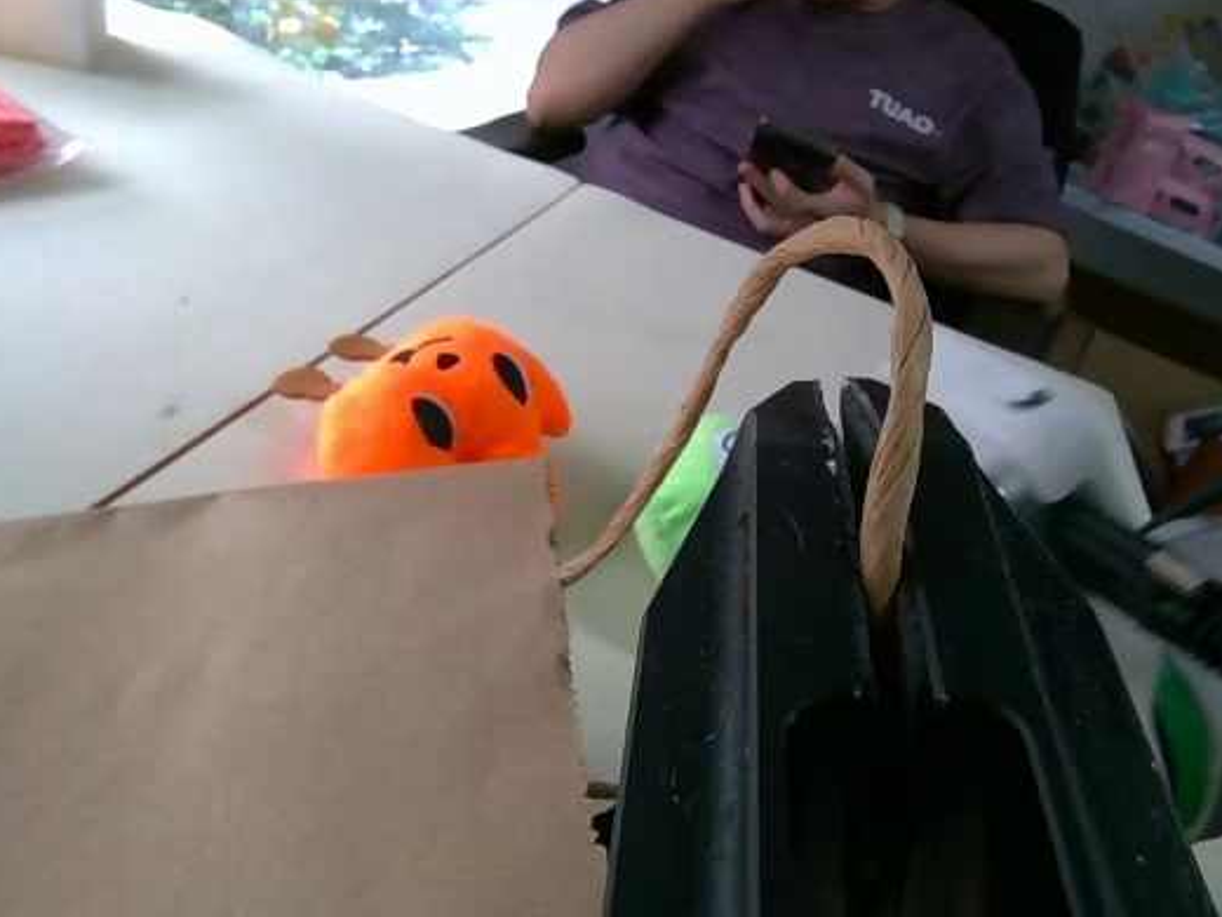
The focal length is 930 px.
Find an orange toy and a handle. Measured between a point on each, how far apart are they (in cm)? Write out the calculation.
Orange toy: pixel (445, 396), depth ≈ 31.5 cm
Handle: pixel (905, 389), depth ≈ 7.3 cm
Difference across the image ≈ 11.4 cm
Depth difference = 31.5 − 7.3 = 24.2 cm
Total distance = √(difference across the image² + depth difference²) = √(11.4² + 24.2²) = 26.8 cm
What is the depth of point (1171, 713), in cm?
21.3
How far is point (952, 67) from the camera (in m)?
1.000
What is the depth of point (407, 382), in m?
0.312
